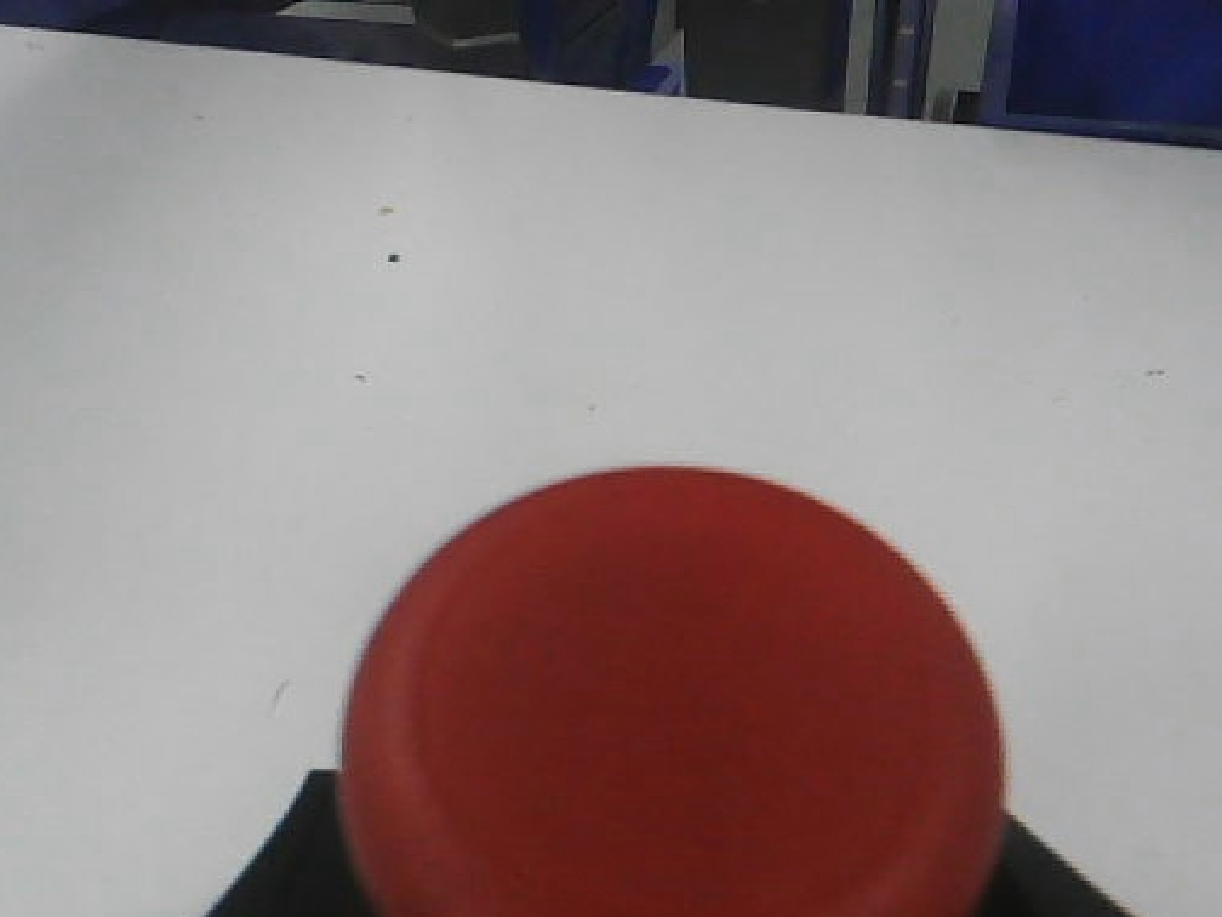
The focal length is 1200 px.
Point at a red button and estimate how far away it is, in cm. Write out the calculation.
Location: (675, 741)
Endpoints: (345, 769), (1000, 769)
Apparent span = 1000 − 345 = 655 px
Real span ≈ 4.2 cm
Distance from the camera = focal length × real span ÷ apparent span = 1200 × 4.2 ÷ 655 = 7.7 cm
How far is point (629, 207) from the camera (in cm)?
21.7
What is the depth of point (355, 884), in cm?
8.8
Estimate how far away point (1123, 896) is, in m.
0.12
